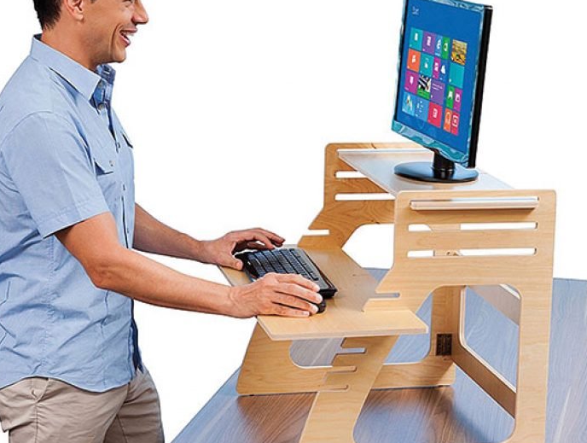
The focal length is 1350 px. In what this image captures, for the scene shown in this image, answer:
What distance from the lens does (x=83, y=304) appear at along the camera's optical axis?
3.24 m

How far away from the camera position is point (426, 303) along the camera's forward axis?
4.40 m

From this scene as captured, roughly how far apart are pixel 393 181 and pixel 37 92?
0.91m

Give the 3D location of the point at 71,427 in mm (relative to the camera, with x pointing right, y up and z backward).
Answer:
(-539, -499, -3252)

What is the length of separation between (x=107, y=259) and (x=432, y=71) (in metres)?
0.99

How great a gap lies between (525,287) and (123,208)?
1019 millimetres

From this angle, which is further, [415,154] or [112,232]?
[415,154]

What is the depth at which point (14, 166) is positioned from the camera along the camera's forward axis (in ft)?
10.2

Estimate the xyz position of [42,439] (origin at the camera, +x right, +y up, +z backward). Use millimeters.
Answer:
(-605, -524, -3226)

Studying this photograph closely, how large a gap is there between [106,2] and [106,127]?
0.32m

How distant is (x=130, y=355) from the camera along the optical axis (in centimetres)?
343

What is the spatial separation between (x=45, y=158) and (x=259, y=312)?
1.99 ft

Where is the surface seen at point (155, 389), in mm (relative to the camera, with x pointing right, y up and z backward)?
(-374, -457, -3647)

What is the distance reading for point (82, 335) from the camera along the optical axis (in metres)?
3.25

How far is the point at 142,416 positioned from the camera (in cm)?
359

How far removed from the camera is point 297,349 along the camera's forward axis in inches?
154

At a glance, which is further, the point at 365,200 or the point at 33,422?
the point at 365,200

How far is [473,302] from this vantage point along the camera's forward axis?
441cm

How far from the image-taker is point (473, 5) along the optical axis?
3.21 meters

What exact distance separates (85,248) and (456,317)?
45.5 inches

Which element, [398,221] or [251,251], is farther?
[251,251]
